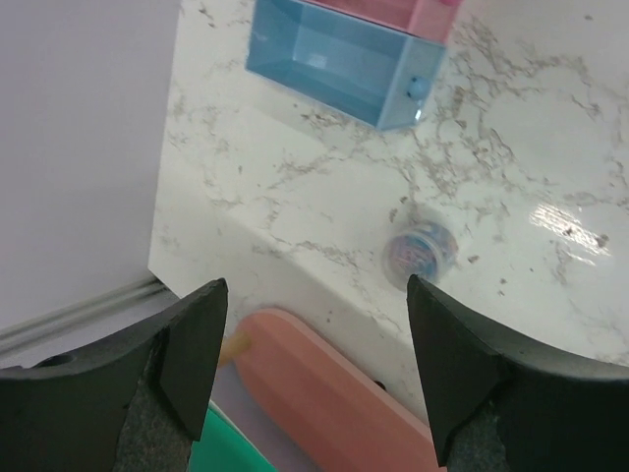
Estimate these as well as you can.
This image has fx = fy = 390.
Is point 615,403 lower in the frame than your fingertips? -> yes
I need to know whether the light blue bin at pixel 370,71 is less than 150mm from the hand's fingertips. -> no
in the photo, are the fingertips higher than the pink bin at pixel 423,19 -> no
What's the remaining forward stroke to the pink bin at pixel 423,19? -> around 226mm
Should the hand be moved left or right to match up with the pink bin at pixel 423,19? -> right
